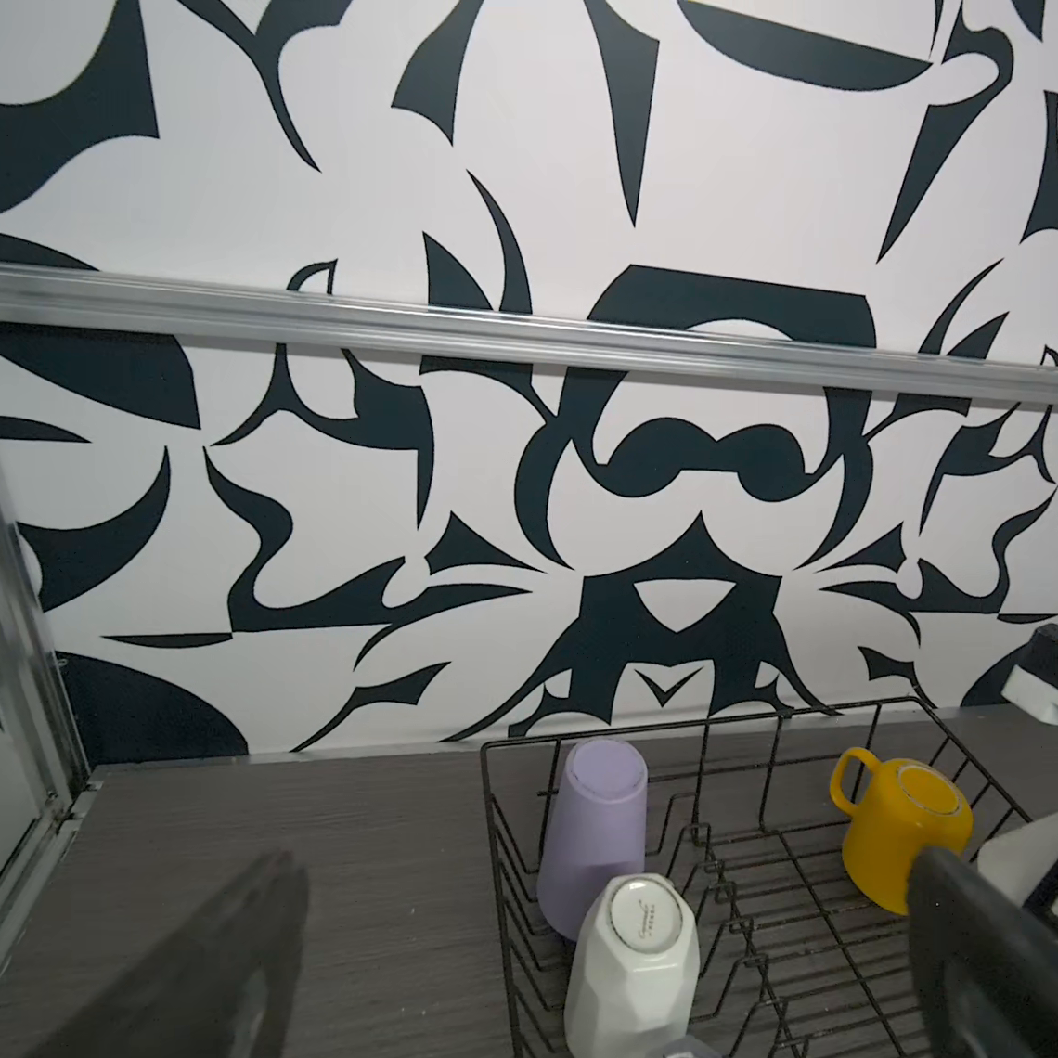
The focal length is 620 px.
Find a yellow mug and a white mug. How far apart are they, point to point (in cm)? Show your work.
Yellow mug: pixel (913, 814), depth: about 51.2 cm
White mug: pixel (1018, 856), depth: about 34.7 cm
Gap across the image: about 5.4 cm
Depth gap = 51.2 - 34.7 = 16.5 cm
Distance = sqrt(gap across the image^2 + depth gap^2) = sqrt(5.4^2 + 16.5^2) = 17.4 cm
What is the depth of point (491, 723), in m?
0.683
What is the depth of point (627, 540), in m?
0.639
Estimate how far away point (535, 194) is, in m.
0.470
